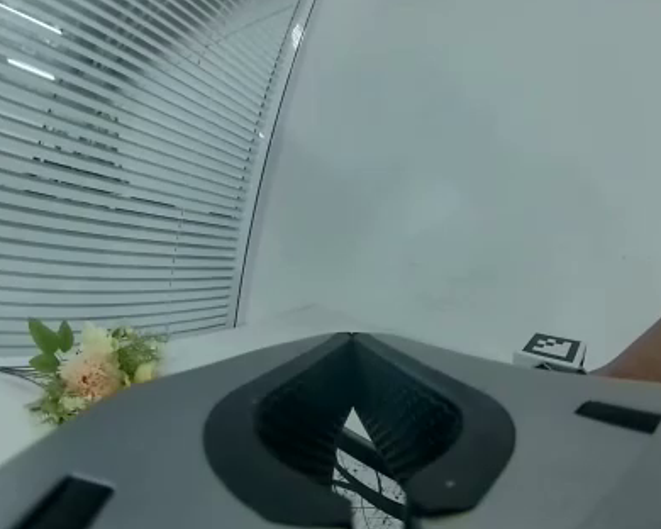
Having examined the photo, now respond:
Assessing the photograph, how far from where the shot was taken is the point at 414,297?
2.368 feet

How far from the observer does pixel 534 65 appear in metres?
0.43

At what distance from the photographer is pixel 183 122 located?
43.1 centimetres

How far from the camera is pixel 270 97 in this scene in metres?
0.57

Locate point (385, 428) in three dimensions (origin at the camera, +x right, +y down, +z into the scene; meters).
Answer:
(0.019, 0.062, 0.091)

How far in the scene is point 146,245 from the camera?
453 mm

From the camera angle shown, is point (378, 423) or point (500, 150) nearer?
point (378, 423)

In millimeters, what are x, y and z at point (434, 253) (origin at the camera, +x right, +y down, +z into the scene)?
(285, -24, 669)

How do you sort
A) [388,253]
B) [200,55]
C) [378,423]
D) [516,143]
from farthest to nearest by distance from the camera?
1. [388,253]
2. [516,143]
3. [200,55]
4. [378,423]

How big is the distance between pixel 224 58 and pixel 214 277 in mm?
506

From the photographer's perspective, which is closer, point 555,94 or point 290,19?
point 555,94

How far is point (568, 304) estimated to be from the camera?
1.625ft

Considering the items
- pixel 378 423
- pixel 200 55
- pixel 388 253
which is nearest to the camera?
pixel 378 423

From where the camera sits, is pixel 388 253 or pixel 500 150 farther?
pixel 388 253

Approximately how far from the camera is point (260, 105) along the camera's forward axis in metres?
0.56

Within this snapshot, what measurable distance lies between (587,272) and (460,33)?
2.550ft

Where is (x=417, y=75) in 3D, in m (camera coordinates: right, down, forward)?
(0.258, -0.564, 0.604)

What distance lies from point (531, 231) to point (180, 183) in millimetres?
812

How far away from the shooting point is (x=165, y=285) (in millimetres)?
504

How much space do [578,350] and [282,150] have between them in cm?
70.1

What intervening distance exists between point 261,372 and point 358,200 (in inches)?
28.83

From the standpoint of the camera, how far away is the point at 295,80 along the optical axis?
59.0 cm

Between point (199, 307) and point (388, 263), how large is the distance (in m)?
0.52
